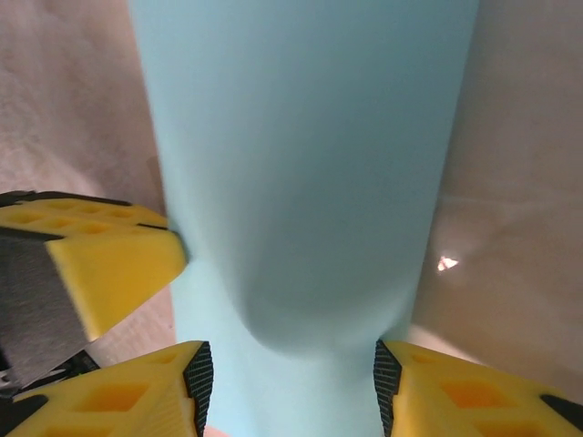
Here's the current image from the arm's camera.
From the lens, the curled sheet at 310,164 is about 100mm away.
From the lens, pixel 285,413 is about 153mm away.
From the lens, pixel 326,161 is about 97mm away.
